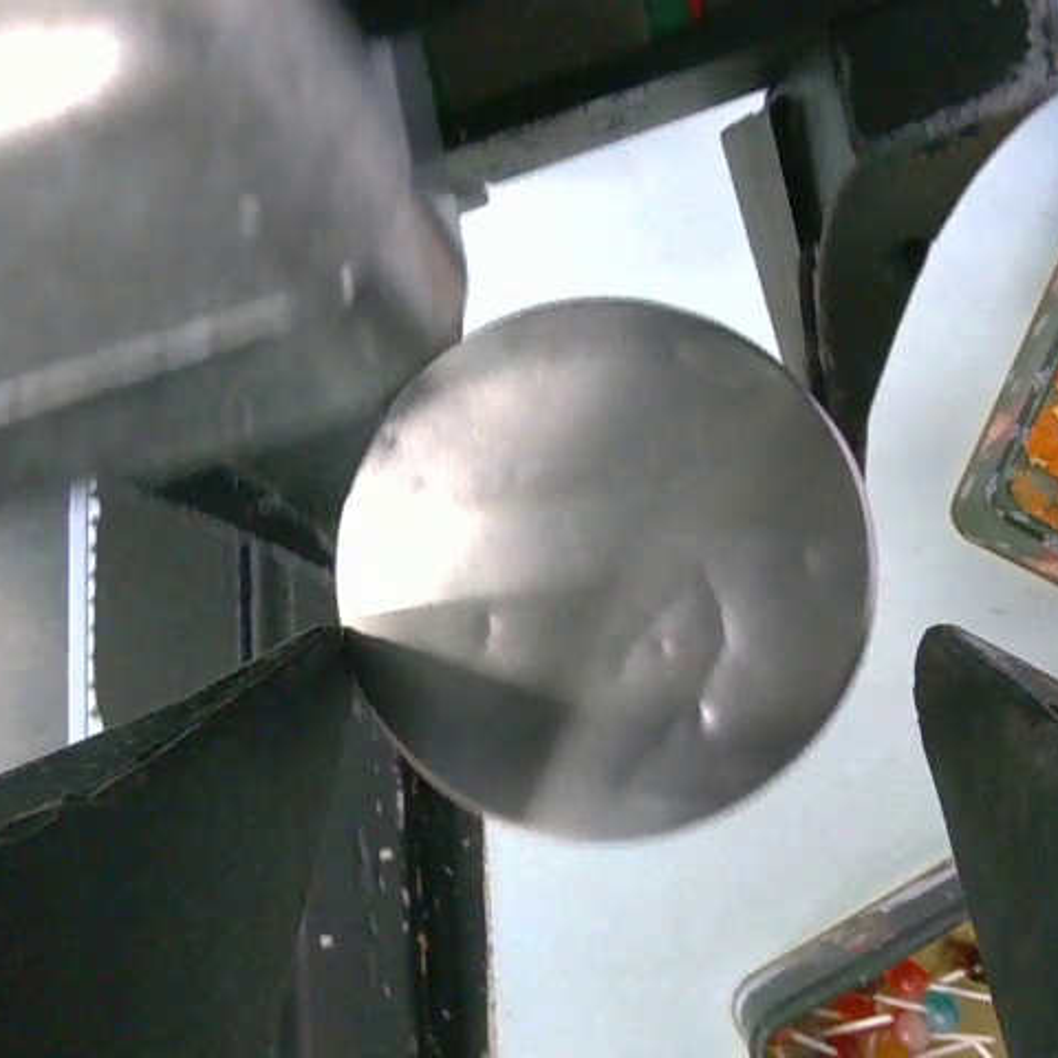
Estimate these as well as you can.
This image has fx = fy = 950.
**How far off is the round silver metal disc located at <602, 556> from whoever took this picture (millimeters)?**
About 142 millimeters.

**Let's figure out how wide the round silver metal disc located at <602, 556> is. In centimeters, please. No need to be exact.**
About 8 centimeters.

